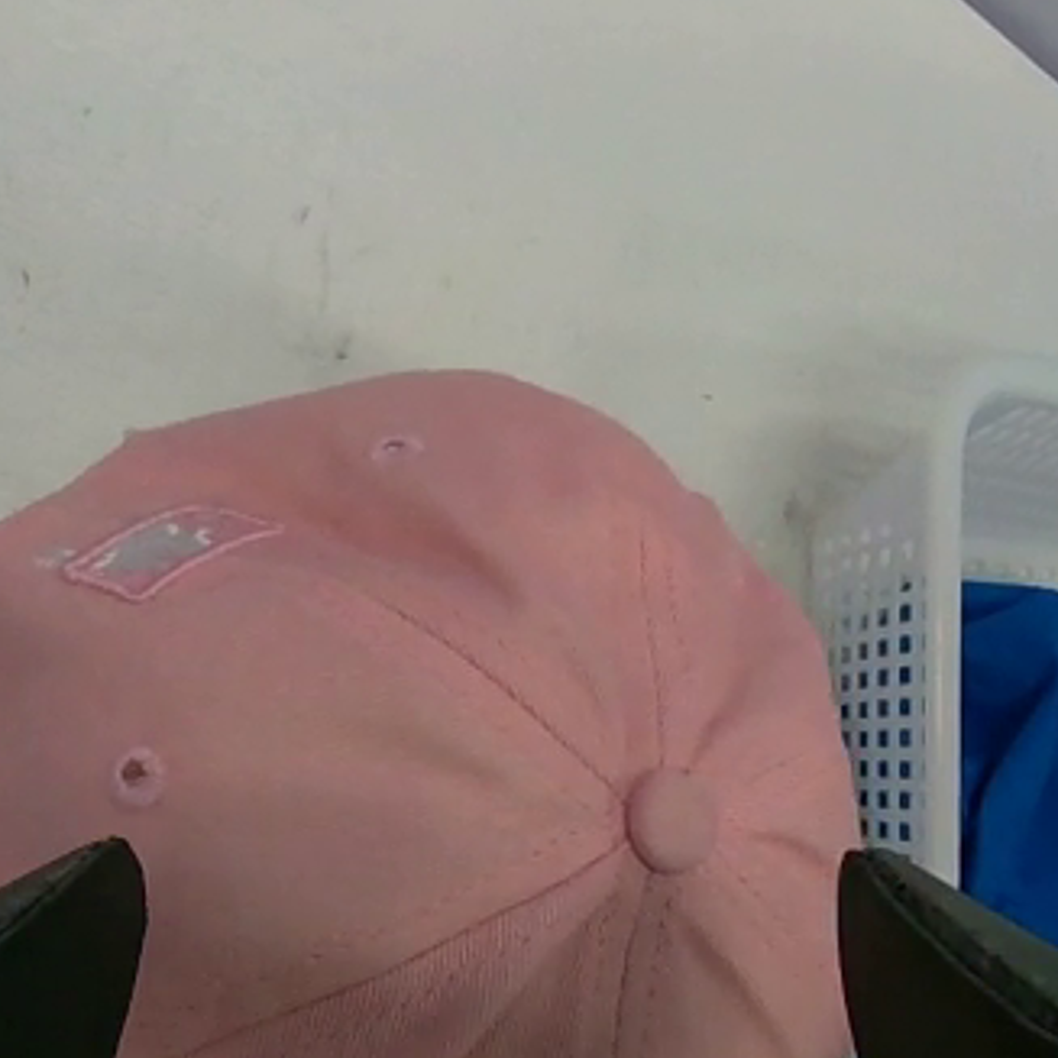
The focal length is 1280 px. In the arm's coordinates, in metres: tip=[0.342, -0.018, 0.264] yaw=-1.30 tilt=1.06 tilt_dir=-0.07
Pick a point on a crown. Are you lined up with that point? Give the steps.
Crown: pixel (418, 868)
Where the gripper would land if lowered vertically: (444, 862)
Error right in the picture: about -0.003 m
Error up in the picture: about 0.000 m
Picture right, in the arm's axes = (cos(yaw), sin(yaw)) = (cos(-1.30), sin(-1.30)) = (0.267, -0.964)
Picture up, in the arm's axes = (-sin(yaw), cos(yaw)) = (0.964, 0.267)
Move = error right * picture right + error up * picture up = -0.003 * (0.267, -0.964) + 0.000 * (0.964, 0.267) = (-0.001, 0.003) m
Target = tip + move = (0.342, -0.018) + (-0.001, 0.003) = (0.341, -0.015) m
Length of the move = sqrt((-0.001)^2 + 0.003^2) = 0.003 m
Lined up (within 0.02 m)? 0.003 < 0.02, so yes
